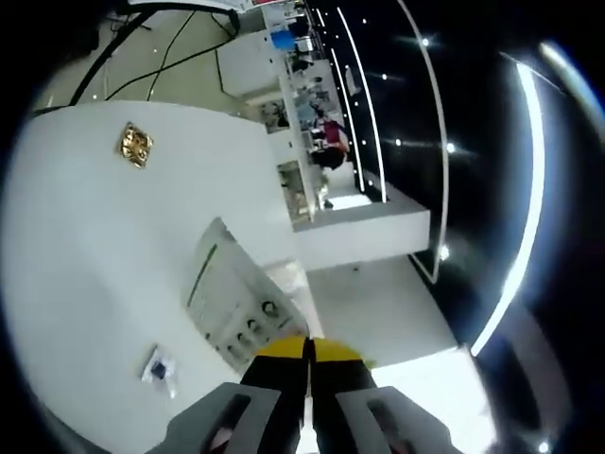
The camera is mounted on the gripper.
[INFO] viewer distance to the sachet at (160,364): 0.17 m.
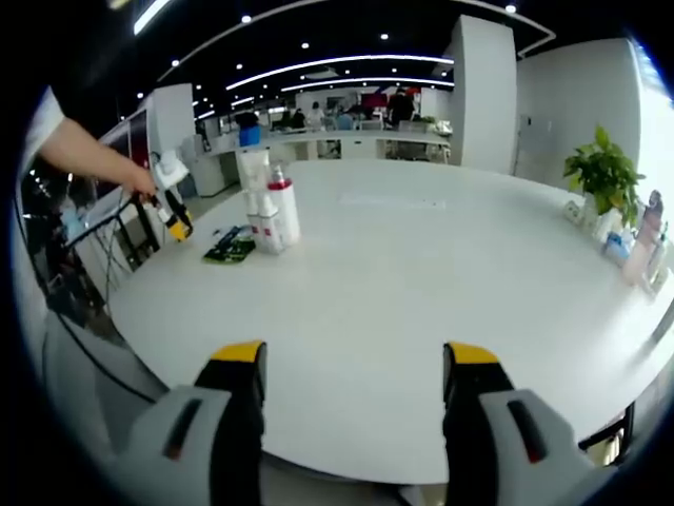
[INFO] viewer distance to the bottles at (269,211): 0.35 m.
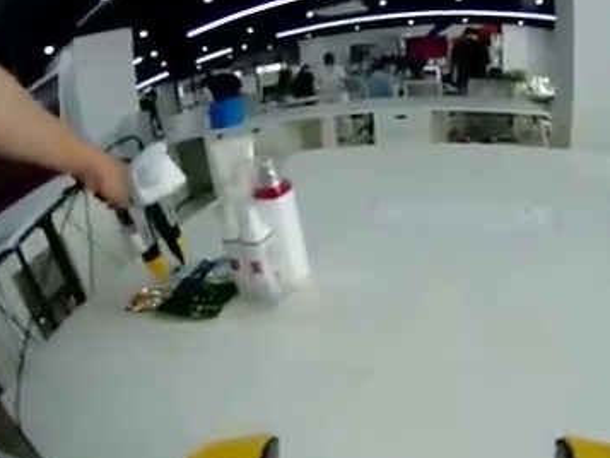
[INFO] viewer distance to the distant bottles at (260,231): 0.38 m.
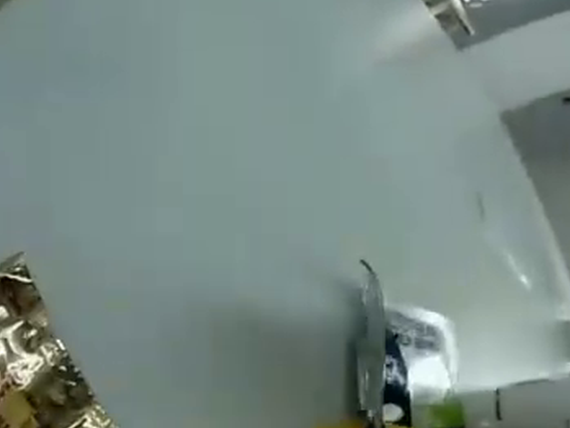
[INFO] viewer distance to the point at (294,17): 0.23 m.
